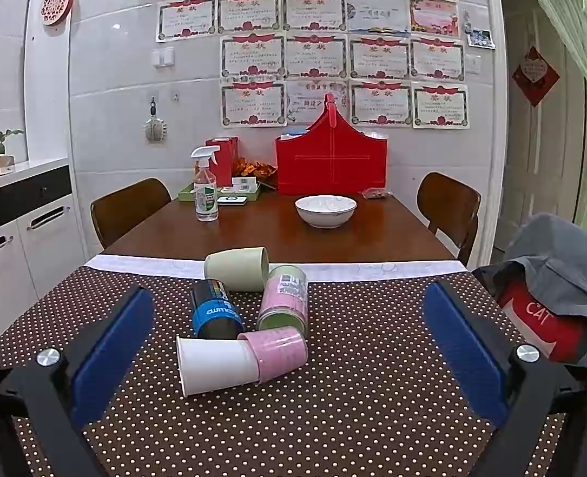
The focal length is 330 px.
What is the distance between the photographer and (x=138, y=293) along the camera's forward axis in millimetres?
105

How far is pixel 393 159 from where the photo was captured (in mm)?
1366

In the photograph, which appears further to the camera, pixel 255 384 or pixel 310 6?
pixel 310 6

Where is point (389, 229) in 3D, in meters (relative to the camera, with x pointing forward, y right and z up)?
(0.865, 0.258, 0.020)

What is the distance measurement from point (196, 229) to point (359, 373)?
0.632 metres

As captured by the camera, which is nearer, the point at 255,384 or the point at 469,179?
the point at 255,384

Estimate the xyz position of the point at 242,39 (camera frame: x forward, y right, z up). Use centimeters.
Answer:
(118.6, -21.5, 81.7)

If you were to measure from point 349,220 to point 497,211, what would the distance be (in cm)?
101.5

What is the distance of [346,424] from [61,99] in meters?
1.757

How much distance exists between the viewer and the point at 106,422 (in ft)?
0.945

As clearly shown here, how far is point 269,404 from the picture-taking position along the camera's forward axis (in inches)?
13.59

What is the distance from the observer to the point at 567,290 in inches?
20.65

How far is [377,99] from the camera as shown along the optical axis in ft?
4.170

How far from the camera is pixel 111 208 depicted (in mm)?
910

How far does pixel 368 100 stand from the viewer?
1275 millimetres

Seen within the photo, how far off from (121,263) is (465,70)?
4.940 ft

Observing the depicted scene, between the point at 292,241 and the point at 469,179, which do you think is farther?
the point at 469,179

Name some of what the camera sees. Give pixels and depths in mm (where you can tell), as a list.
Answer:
- red felt basket (331, 159): 1177 mm
- pale green plastic cup (236, 267): 551 mm
- wooden dining table (265, 230): 877 mm
- white paper cup (217, 366): 336 mm
- white ceramic bowl (325, 209)
- clear spray bottle (205, 187)
